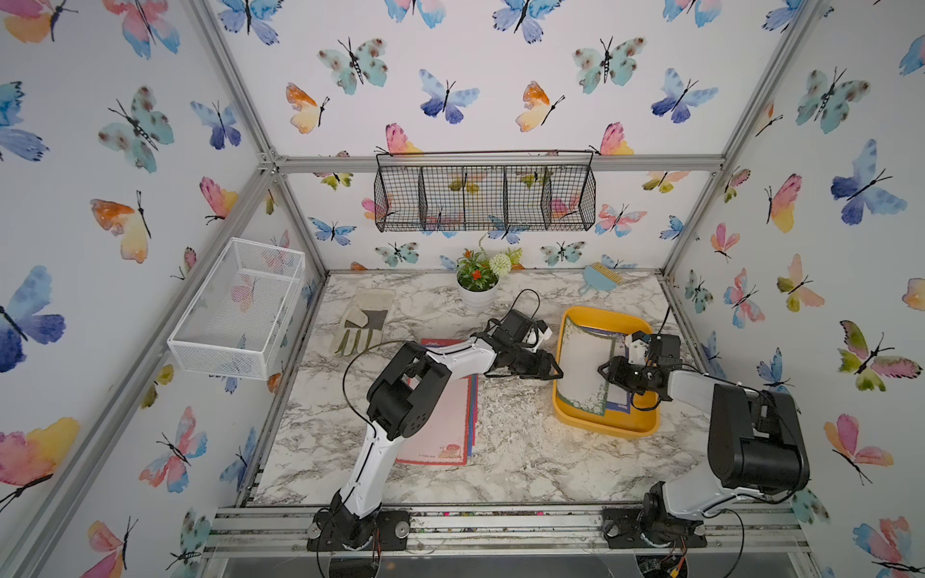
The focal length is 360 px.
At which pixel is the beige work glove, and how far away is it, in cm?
(359, 330), 107.3 cm
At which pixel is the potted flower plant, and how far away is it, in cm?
(478, 274), 101.7 cm
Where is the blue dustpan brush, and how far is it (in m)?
(597, 278), 1.218 m
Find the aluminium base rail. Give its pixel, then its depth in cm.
(268, 529), 76.4 cm
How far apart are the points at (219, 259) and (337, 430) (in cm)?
46.7
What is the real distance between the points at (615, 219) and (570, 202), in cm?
19.8
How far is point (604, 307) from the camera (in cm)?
115.2
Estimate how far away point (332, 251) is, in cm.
120.6
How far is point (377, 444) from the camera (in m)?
0.58
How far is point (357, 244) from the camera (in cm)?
119.4
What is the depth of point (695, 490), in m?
0.57
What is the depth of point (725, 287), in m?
0.98
